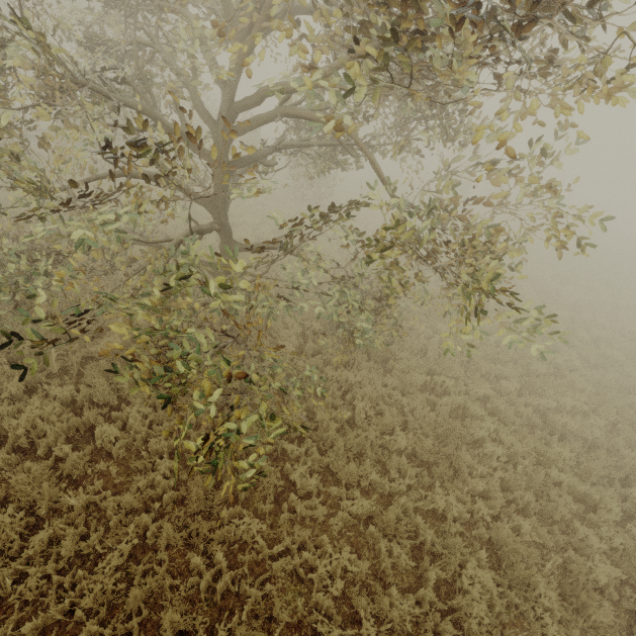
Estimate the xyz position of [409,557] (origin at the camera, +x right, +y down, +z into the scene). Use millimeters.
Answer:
(1588, 4177, 5628)

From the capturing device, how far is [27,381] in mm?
6558

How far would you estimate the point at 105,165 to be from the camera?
15630 mm

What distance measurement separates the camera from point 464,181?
24973mm

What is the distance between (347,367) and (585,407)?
7078 mm

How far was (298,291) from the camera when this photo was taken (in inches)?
259

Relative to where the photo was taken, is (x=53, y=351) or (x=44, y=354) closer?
(x=44, y=354)

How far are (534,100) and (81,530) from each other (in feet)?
24.4

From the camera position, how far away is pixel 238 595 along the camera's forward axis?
4.77 m

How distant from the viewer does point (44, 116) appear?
4.06 m

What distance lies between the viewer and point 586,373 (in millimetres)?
10749

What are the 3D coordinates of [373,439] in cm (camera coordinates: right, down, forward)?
(118, 256, 683)

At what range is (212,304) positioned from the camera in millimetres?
3589

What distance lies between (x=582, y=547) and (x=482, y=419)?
116 inches

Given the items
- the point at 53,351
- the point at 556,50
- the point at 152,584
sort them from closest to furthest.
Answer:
the point at 556,50
the point at 152,584
the point at 53,351

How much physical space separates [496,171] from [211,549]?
726 cm

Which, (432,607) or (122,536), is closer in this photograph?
(122,536)

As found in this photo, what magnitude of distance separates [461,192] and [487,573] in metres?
25.7

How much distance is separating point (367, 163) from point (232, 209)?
2508cm

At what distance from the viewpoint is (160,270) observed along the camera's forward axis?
4396mm

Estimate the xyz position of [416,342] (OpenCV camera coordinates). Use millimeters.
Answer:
(3120, 770, 10291)

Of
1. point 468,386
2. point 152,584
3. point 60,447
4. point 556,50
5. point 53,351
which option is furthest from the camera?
point 468,386

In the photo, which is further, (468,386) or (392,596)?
(468,386)
